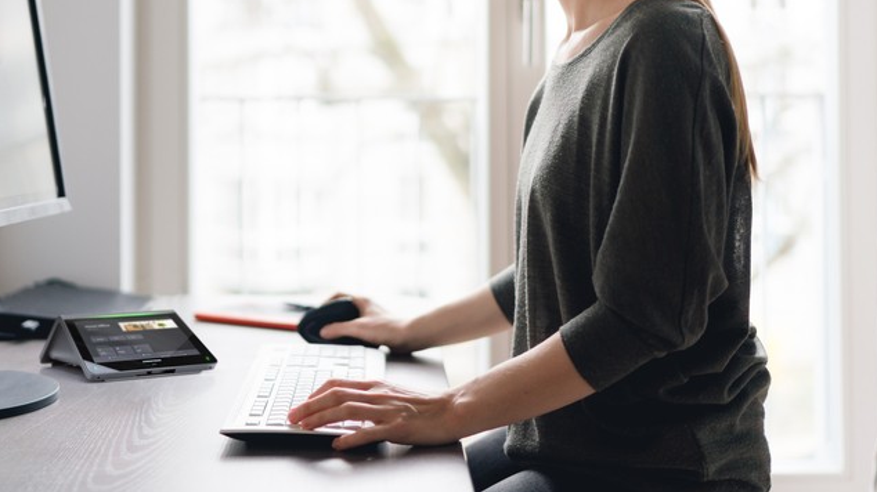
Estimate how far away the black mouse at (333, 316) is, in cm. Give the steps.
Edge pixels: (297, 326), (375, 345)
True size: about 11.6 cm
Size in the image = sqrt((375 - 297)^2 + (345 - 326)^2) = 80 px
Focal length: about 1020 px
Depth = focal length * true size / size in the image = 1020 * 11.6 / 80 = 147.9 cm
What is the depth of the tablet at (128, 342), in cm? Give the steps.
Edge pixels: (40, 361), (209, 349)
True size: about 21.2 cm
Size in the image = sqrt((209 - 40)^2 + (361 - 349)^2) = 169 px
Depth = focal length * true size / size in the image = 1020 * 21.2 / 169 = 128.0 cm
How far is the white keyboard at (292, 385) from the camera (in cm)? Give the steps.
Edge pixels: (220, 432), (384, 354)
True size: about 20.8 cm
Size in the image = sqrt((384 - 220)^2 + (432 - 354)^2) = 182 px
Depth = focal length * true size / size in the image = 1020 * 20.8 / 182 = 116.6 cm
